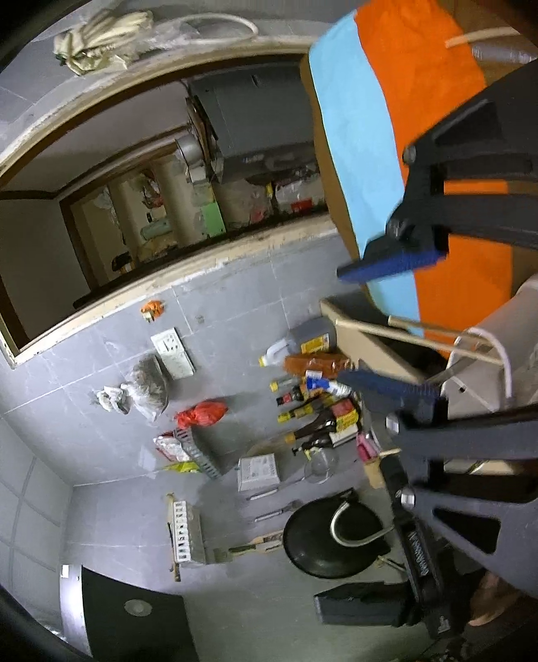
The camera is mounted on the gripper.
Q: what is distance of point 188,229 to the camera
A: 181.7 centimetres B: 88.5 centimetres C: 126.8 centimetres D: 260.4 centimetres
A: A
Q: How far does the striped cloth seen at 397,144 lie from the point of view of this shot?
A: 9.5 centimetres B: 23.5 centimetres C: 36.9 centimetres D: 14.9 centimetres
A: B
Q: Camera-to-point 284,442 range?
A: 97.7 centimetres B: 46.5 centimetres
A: A
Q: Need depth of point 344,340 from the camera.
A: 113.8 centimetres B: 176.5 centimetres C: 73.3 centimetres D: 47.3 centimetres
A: C
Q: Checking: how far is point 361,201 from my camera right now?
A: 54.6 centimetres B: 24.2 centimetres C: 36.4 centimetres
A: C
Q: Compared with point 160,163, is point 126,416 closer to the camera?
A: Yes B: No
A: A
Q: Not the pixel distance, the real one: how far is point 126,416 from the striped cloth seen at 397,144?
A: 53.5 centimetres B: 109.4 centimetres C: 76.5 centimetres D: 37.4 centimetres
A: B
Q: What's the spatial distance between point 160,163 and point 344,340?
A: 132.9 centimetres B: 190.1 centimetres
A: B
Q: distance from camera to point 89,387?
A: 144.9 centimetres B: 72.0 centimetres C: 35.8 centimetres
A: B
